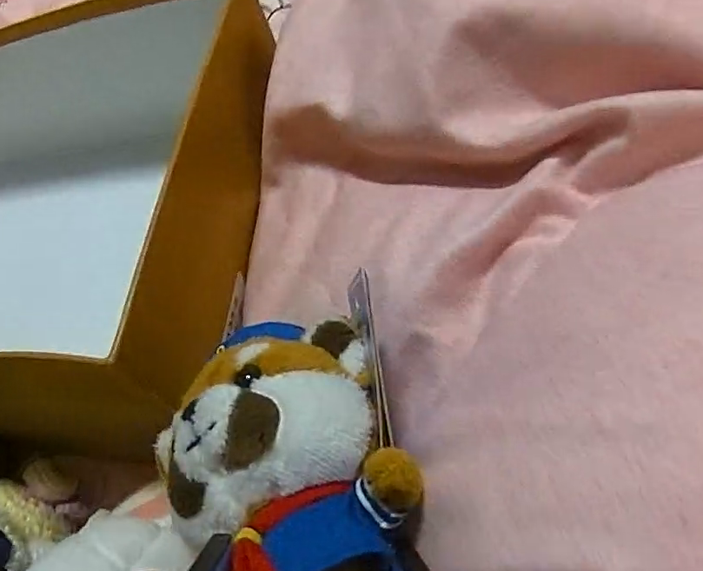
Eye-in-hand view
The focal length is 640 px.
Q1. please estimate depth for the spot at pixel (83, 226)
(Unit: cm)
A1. 38.2

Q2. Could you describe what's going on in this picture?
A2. A brown, white and orange plush animal dressed in blue and red is at the bottom of the view, with dark gripper tips at the lower edge around it. A brown open container with a pale interior stands on the left, and soft pink fabric with loose folds fills the right side. Parts of other soft-looking items show in the lower left corner.

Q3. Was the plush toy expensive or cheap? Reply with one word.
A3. Unknown

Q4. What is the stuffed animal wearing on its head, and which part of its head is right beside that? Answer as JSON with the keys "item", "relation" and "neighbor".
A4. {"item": "blue hat", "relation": "next to", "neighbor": "brown and white ear"}

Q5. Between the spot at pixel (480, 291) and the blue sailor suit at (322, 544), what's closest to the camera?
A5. blue sailor suit at (322, 544)

